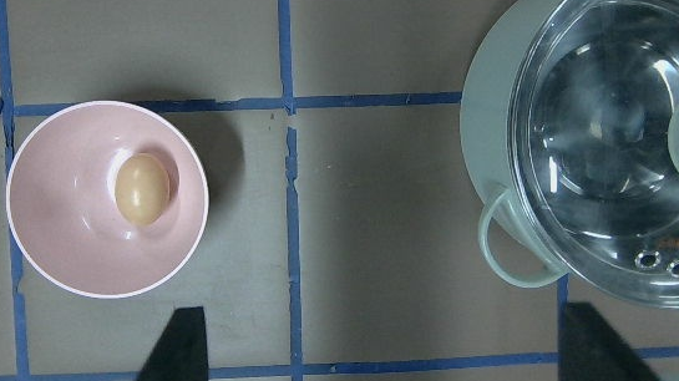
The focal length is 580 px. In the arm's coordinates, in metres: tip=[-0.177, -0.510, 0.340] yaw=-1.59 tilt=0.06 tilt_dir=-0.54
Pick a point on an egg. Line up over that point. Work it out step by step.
Egg: pixel (143, 179)
Going straight down, the gripper lands at: (336, 157)
Gap right in the picture: about -0.156 m
Gap up in the picture: about -0.012 m
Picture right, in the arm's axes = (cos(yaw), sin(yaw)) = (cos(-1.59), sin(-1.59)) = (-0.019, -1.000)
Picture up, in the arm's axes = (-sin(yaw), cos(yaw)) = (1.000, -0.019)
Move = gap right * picture right + gap up * picture up = -0.156 * (-0.019, -1.000) + (-0.012) * (1.000, -0.019) = (-0.009, 0.156) m
New position = tip + move = (-0.177, -0.510) + (-0.009, 0.156) = (-0.186, -0.354) m
Distance to move = sqrt((-0.009)^2 + 0.156^2) = 0.156 m
Lined up before the move (within 0.02 m)? 0.156 >= 0.02, so no
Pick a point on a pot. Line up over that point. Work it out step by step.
Pot: pixel (594, 107)
Going straight down, the gripper lands at: (336, 157)
Gap right in the picture: about 0.208 m
Gap up in the picture: about 0.044 m
Picture right, in the arm's axes = (cos(yaw), sin(yaw)) = (cos(-1.59), sin(-1.59)) = (-0.019, -1.000)
Picture up, in the arm's axes = (-sin(yaw), cos(yaw)) = (1.000, -0.019)
Move = gap right * picture right + gap up * picture up = 0.208 * (-0.019, -1.000) + 0.044 * (1.000, -0.019) = (0.040, -0.209) m
New position = tip + move = (-0.177, -0.510) + (0.040, -0.209) = (-0.137, -0.719) m
Distance to move = sqrt(0.040^2 + (-0.209)^2) = 0.213 m
Lined up before the move (within 0.02 m)? 0.213 >= 0.02, so no
